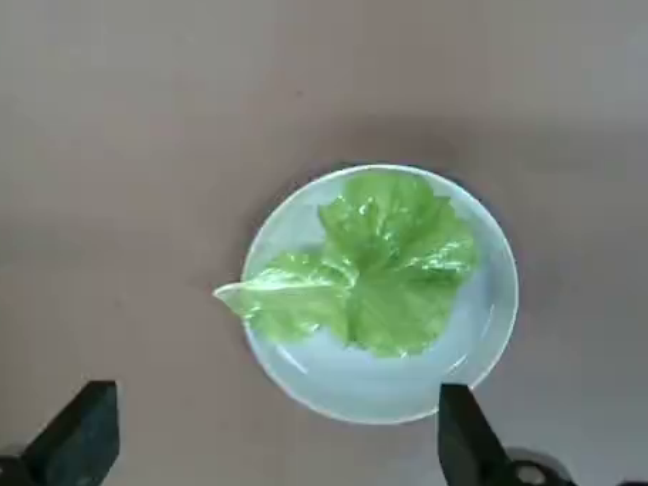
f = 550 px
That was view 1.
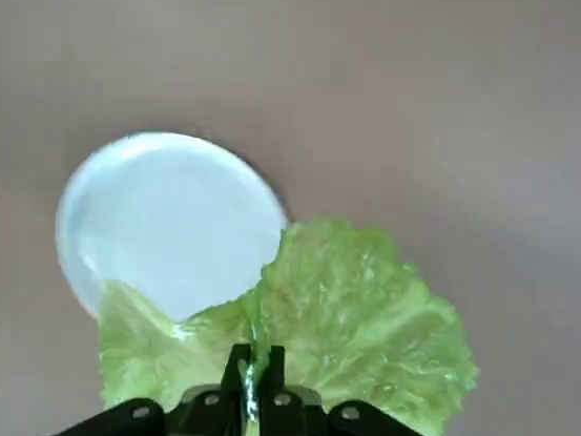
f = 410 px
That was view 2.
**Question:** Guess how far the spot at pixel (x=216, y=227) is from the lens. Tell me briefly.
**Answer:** Approximately 330 millimeters.

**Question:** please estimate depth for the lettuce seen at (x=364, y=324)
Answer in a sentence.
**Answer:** It's 178 millimeters away.

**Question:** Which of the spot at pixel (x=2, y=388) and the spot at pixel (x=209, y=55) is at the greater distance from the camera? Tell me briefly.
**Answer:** Farther: the spot at pixel (x=2, y=388)

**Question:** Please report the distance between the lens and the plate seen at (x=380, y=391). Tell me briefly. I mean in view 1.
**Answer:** About 402 millimeters from the camera.

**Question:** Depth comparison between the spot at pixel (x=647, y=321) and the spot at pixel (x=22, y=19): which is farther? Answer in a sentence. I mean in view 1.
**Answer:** The spot at pixel (x=647, y=321) is more distant.

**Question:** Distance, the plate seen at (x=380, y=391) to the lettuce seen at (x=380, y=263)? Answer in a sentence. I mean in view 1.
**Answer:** I get 98 millimeters.

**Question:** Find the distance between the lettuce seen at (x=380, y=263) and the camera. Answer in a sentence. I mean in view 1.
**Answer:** The depth is 371 millimeters.

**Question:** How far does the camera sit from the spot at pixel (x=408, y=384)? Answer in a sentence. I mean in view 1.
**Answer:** It's 401 millimeters away.

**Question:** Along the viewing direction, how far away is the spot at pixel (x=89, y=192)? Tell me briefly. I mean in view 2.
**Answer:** 324 millimeters or so.

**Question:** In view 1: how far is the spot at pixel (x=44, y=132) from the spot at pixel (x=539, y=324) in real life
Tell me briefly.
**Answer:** Just about 368 millimeters.

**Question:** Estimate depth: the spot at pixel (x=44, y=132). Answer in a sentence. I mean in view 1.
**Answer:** I'd estimate 363 millimeters.

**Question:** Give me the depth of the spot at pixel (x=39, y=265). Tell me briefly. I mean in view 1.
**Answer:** Approximately 389 millimeters.

